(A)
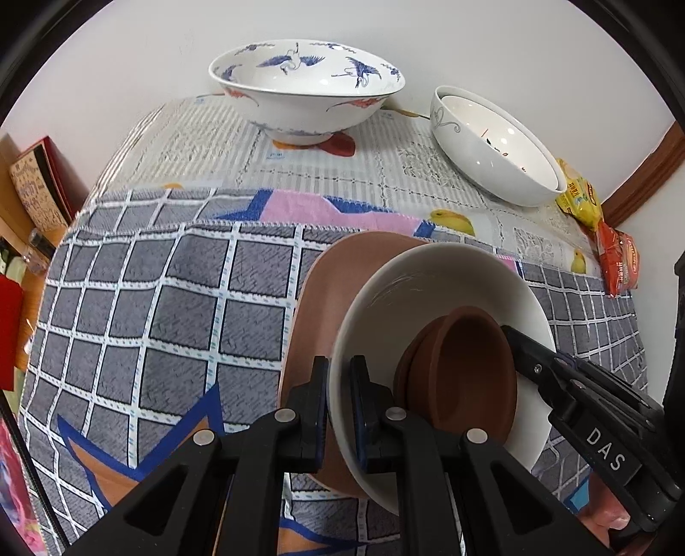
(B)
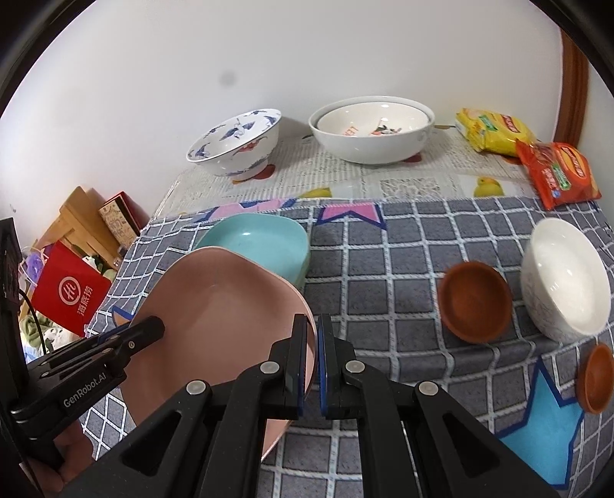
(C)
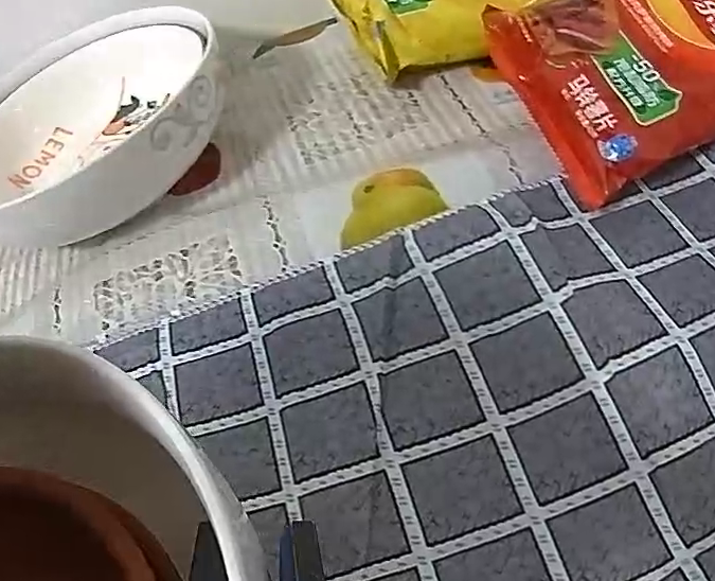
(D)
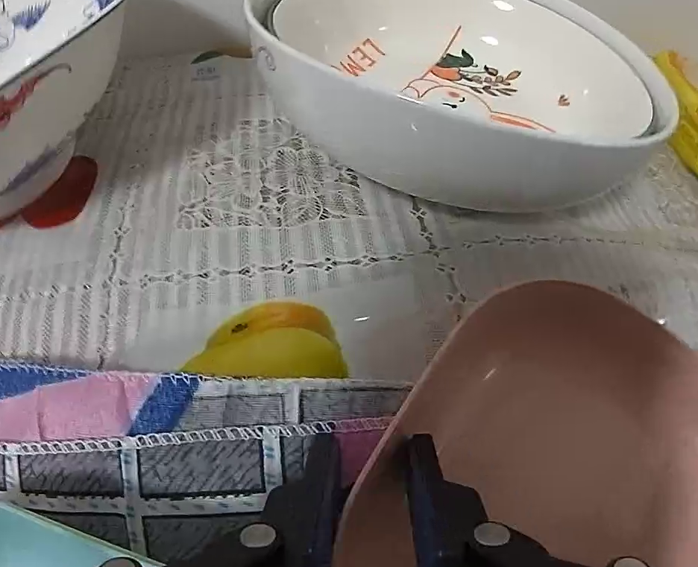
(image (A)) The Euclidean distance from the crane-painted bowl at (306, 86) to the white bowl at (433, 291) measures 11 inches.
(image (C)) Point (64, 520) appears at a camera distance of 4 inches.
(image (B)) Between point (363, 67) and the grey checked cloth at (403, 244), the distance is 14 inches.
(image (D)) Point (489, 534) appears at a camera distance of 3 inches.
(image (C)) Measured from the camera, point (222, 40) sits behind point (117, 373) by 14 inches.
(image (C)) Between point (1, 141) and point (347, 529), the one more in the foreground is point (347, 529).
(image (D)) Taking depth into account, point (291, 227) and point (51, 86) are 4 inches apart.
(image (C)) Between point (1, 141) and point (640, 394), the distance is 16 inches.
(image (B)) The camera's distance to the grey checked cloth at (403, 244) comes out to 9 inches.
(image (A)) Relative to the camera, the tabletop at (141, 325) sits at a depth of 5 inches.
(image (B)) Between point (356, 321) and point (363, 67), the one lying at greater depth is point (363, 67).
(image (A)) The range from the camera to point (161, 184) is 7 inches.
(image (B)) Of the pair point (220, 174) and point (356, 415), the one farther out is point (220, 174).
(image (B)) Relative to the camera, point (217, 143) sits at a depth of 16 inches.
